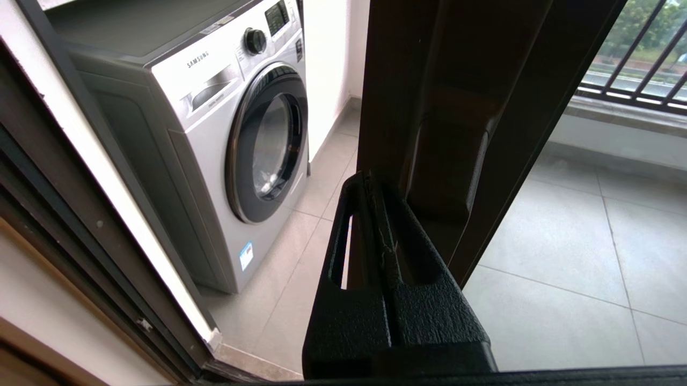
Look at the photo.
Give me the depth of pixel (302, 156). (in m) around 1.297 metres
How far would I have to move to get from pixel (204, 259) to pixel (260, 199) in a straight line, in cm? around 27.2 centimetres
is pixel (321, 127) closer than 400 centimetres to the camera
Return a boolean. true
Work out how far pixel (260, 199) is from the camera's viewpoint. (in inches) around 40.9 inches
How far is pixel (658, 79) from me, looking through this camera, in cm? around 152.2 centimetres
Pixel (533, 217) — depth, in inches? around 59.8 inches
